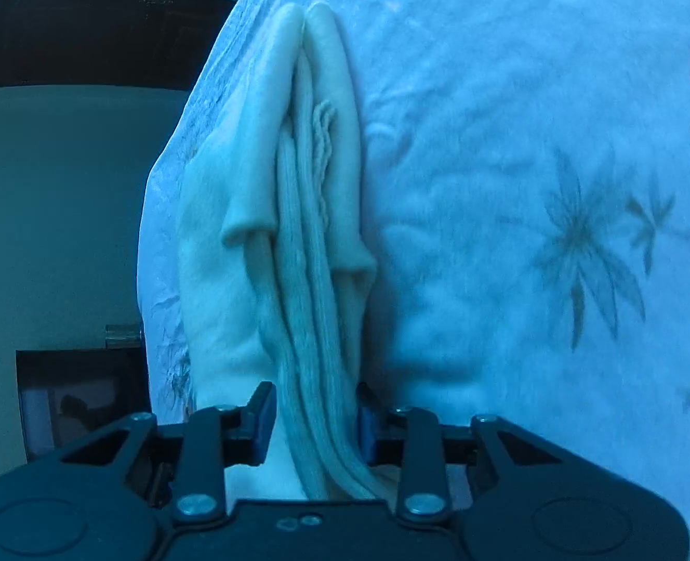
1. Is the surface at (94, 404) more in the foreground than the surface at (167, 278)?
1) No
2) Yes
1
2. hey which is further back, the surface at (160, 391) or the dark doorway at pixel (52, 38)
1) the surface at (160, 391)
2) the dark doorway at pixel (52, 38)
2
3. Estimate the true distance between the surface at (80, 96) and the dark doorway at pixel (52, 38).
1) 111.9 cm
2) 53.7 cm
2
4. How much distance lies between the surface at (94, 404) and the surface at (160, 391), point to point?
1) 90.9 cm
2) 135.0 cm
2
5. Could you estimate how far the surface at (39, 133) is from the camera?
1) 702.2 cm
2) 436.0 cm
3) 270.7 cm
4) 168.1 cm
4
